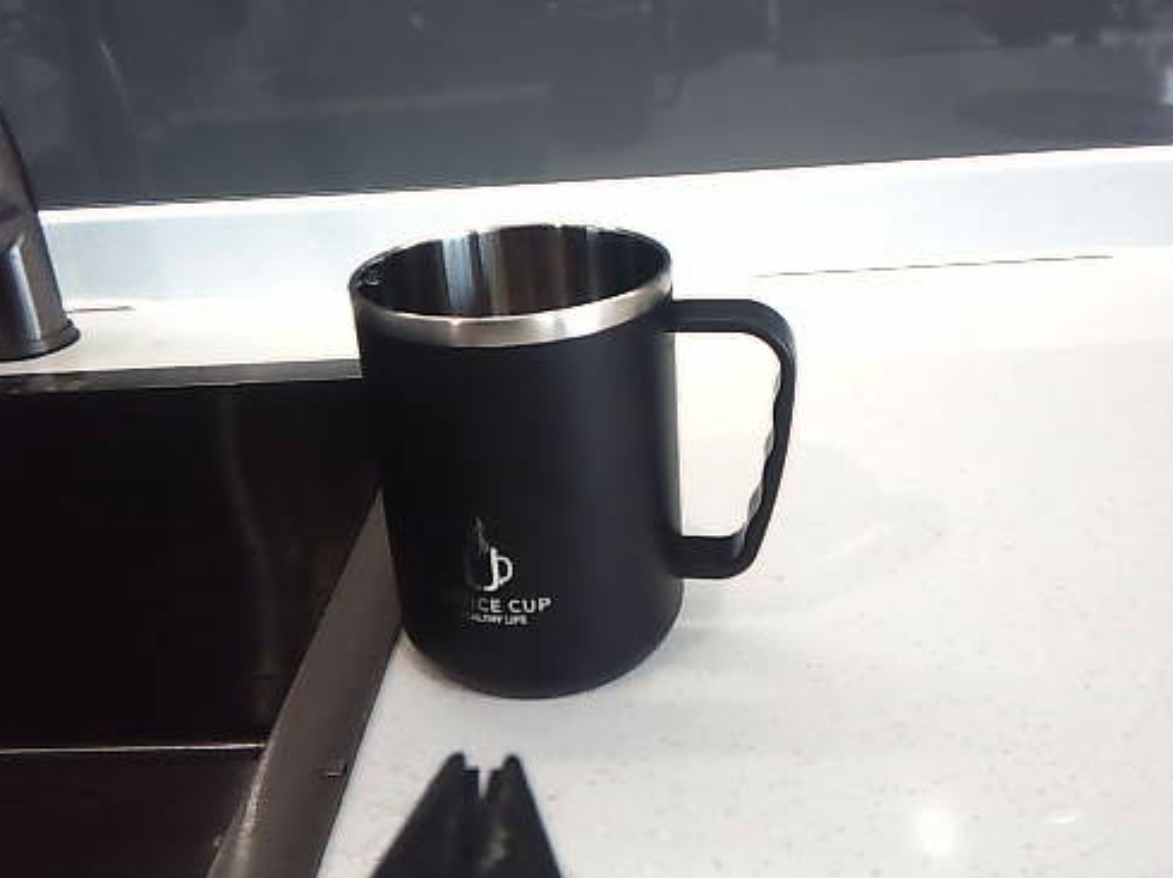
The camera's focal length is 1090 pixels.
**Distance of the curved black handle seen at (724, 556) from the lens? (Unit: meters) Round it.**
0.30 m

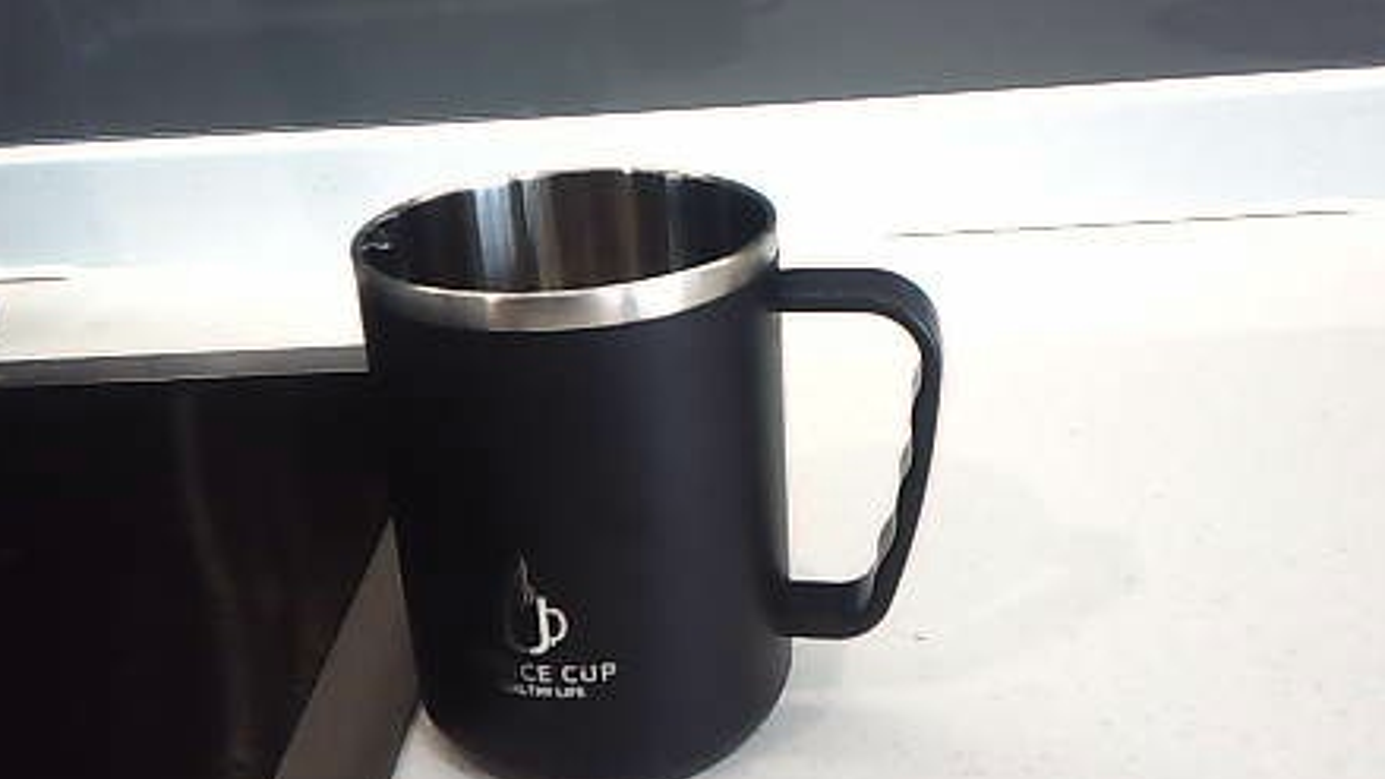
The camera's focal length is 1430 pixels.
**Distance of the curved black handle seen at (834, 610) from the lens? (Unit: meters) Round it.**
0.30 m

